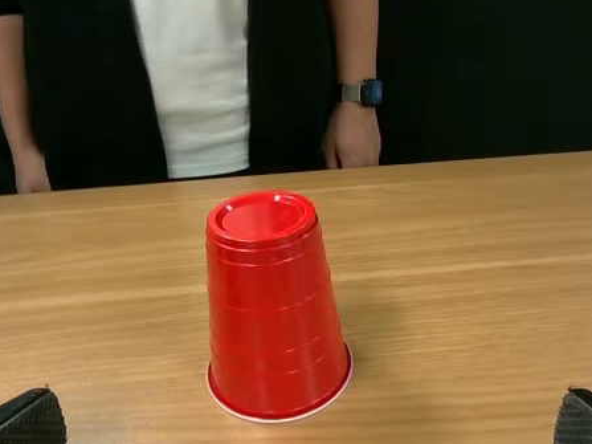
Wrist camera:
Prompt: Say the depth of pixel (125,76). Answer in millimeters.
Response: 620

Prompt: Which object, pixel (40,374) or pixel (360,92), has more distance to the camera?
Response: pixel (360,92)

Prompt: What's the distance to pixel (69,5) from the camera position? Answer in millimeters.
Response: 583

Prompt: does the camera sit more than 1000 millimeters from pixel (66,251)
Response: No

